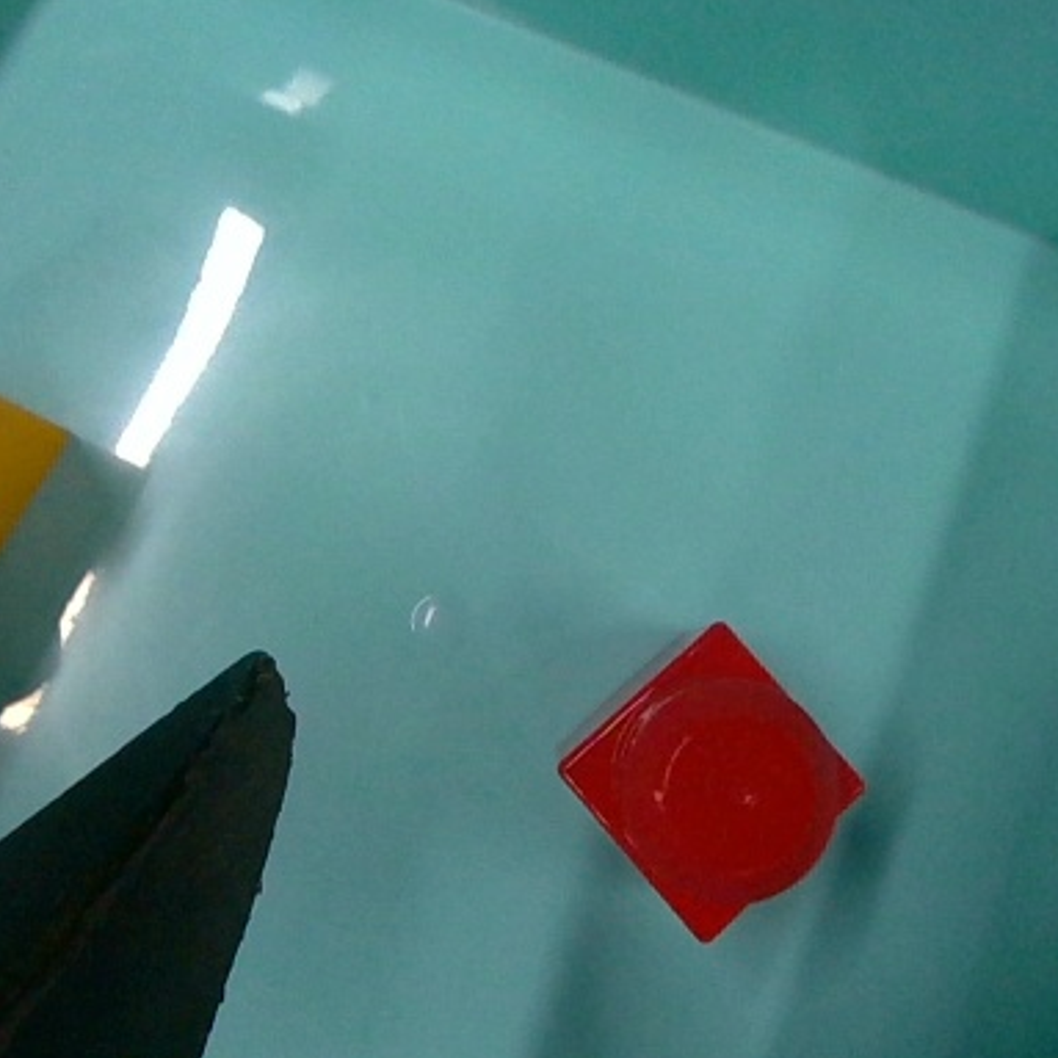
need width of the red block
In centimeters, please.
2.7 centimetres
